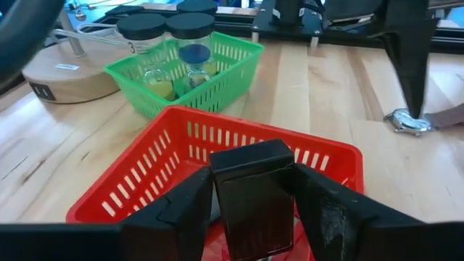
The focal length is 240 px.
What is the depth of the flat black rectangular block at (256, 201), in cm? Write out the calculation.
Real size ≈ 3.2 cm
Edges: (221, 208), (293, 194)
Apparent size = √((293 − 221)² + (208 − 194)²) = 73 px
Depth = focal length × real size / apparent size = 240 × 3.2 / 73 = 10.5 cm
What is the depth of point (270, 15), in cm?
46.7
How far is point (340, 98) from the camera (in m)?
0.303
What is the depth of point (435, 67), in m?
0.364
